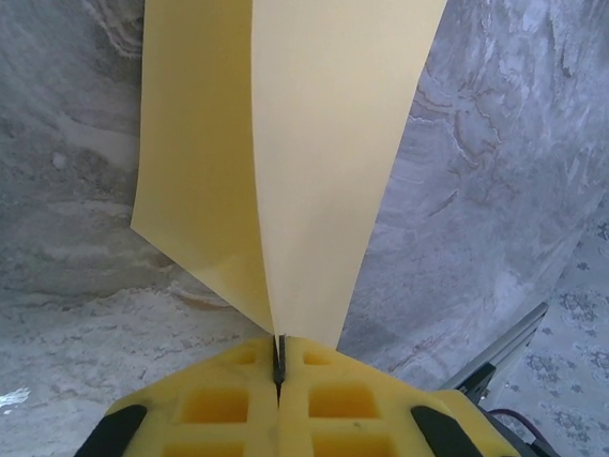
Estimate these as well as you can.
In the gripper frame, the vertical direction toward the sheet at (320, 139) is up.
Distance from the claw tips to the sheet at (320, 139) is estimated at 5 centimeters.
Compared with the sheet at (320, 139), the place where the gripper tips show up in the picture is lower.
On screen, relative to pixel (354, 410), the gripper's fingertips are higher.
